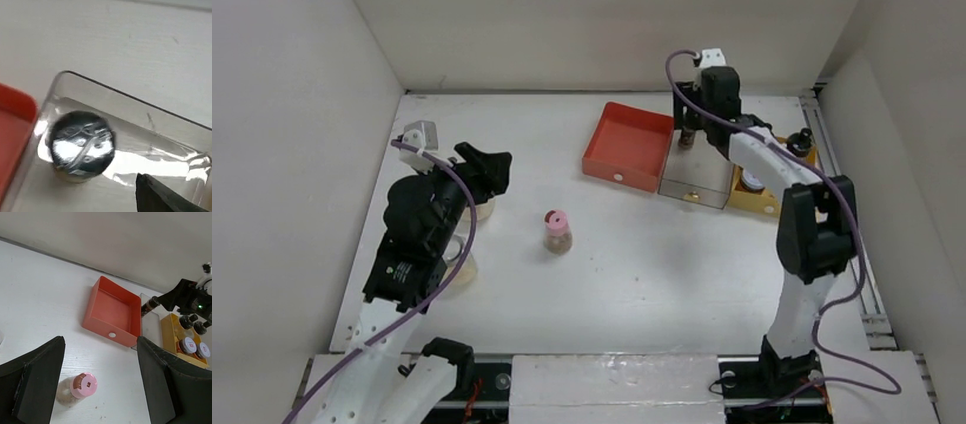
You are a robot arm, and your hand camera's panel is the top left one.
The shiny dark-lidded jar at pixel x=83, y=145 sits 18.8 cm from the camera.
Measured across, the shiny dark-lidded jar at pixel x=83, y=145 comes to 3.8 cm.
